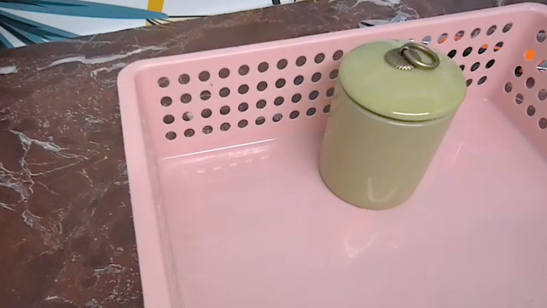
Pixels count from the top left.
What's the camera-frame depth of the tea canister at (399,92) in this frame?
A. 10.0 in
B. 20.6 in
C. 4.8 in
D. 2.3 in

A.

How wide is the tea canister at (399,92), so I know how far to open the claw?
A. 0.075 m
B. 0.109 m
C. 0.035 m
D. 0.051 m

A.

